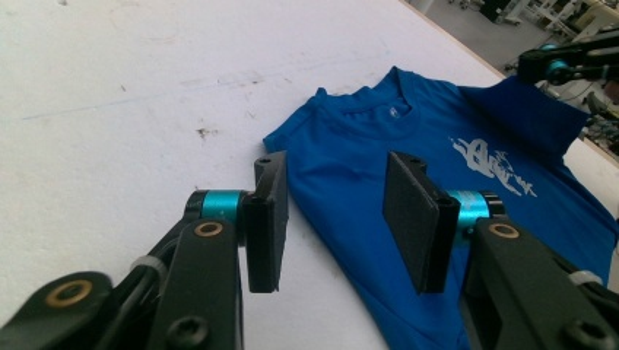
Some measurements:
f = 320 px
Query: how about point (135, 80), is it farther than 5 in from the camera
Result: Yes
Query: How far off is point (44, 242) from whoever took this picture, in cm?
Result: Around 13.2 cm
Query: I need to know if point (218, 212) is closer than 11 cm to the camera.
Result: Yes
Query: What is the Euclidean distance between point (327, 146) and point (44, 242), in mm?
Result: Around 169 mm
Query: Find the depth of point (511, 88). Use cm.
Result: Around 31.5 cm
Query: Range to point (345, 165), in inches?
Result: Around 8.8 in
